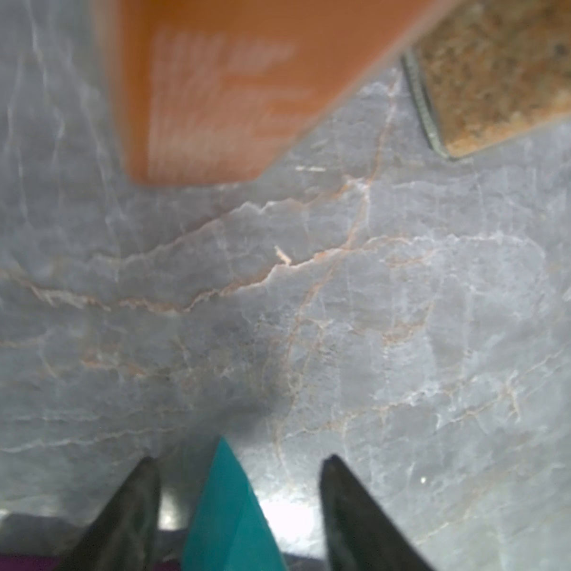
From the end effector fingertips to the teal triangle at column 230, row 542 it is 19mm.
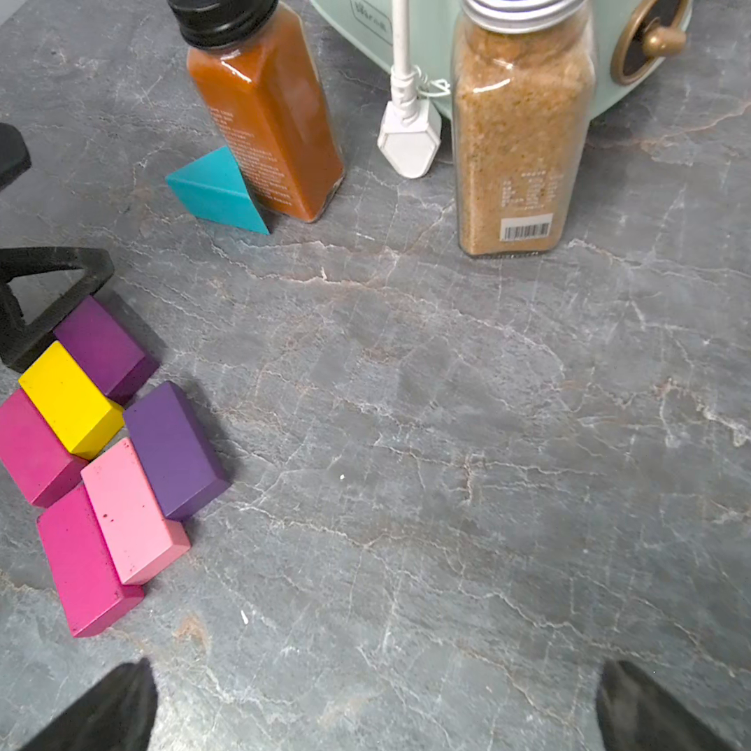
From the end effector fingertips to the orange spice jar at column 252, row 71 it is 214mm.
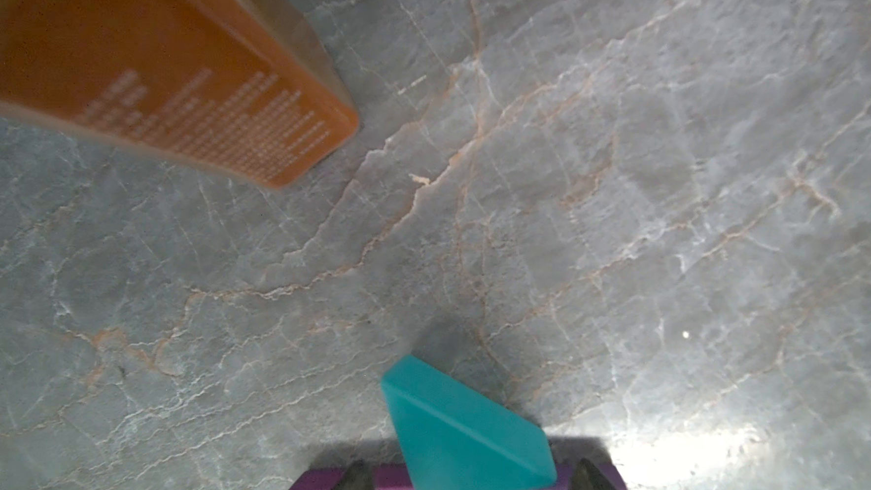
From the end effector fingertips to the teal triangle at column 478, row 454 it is 5mm.
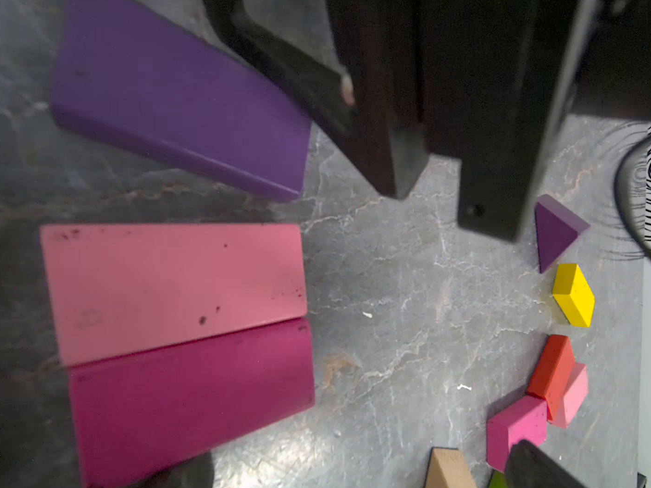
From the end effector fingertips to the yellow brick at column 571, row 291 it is 251mm.
